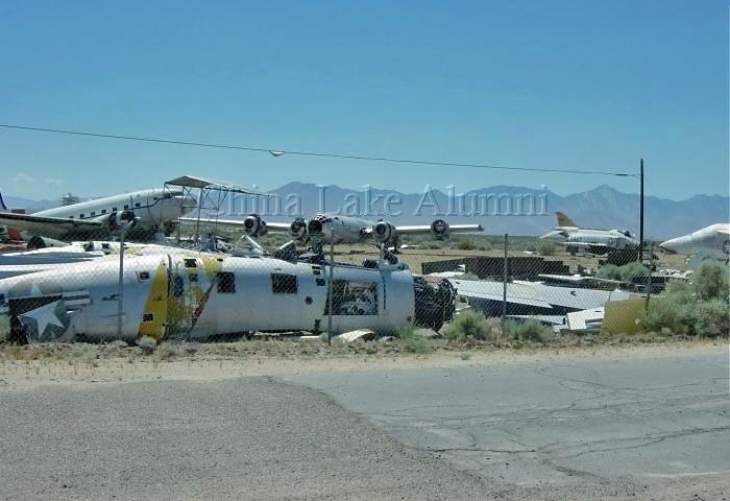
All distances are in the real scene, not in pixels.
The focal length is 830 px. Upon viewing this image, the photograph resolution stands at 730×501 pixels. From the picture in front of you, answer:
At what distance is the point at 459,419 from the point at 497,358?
14.6ft

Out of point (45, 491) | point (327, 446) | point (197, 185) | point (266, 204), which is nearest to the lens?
point (45, 491)

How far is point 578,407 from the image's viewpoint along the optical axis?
841 centimetres

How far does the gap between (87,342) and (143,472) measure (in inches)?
302

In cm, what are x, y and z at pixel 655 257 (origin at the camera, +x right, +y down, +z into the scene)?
(1765, 41, 5053)

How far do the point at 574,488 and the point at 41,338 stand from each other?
949 cm

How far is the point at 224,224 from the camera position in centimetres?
5622

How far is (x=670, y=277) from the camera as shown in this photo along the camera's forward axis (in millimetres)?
26531

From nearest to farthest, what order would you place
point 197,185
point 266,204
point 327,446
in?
point 327,446, point 197,185, point 266,204

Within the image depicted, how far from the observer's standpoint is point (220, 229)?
65938 mm

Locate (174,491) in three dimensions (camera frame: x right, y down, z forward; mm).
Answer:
(-1250, 1579, 5461)

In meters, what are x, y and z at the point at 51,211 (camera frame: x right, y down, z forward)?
(-17.00, -2.12, 45.09)

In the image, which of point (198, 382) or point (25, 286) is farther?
point (25, 286)

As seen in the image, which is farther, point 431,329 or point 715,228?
point 715,228

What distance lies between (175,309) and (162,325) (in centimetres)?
39

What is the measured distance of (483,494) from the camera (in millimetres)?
5684

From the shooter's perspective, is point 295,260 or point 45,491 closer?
point 45,491

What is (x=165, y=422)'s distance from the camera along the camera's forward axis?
7066 millimetres

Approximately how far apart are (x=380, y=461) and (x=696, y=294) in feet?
43.0

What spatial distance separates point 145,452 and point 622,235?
220 feet

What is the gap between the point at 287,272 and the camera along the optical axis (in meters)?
15.1

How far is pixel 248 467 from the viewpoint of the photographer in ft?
19.7

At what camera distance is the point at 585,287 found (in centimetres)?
2348
